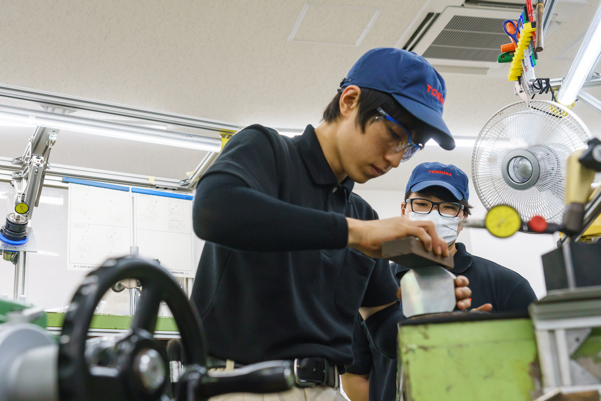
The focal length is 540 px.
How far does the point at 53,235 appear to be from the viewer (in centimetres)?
449

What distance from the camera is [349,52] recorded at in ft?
11.9

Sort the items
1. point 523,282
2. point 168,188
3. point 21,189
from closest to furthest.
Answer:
1. point 523,282
2. point 21,189
3. point 168,188

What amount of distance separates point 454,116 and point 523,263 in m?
2.22

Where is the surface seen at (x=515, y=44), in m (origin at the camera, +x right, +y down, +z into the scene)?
(0.92, -0.67, 2.30)

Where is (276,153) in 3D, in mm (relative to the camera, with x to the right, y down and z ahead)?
(-56, -107, 1226)

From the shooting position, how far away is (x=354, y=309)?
1290mm

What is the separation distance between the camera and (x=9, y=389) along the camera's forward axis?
1.86 feet

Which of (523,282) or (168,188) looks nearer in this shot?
(523,282)

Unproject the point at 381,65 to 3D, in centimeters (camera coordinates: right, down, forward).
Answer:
(19, -32, 127)

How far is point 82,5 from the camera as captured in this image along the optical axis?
3.08 metres

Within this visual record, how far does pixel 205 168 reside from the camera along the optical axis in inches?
144

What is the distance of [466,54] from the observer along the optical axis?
361 cm

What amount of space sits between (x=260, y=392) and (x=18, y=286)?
8.93 feet

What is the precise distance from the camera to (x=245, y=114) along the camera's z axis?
14.4 ft

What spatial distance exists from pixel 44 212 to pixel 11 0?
1.89 m

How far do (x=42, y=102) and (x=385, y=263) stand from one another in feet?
6.73

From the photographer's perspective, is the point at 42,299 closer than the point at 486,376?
No

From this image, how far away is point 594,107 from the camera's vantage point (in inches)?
95.5

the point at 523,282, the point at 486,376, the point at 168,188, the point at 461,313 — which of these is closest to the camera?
the point at 486,376

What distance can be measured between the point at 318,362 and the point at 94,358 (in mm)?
651

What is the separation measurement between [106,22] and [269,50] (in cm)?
103

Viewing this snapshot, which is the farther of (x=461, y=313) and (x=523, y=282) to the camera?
(x=523, y=282)
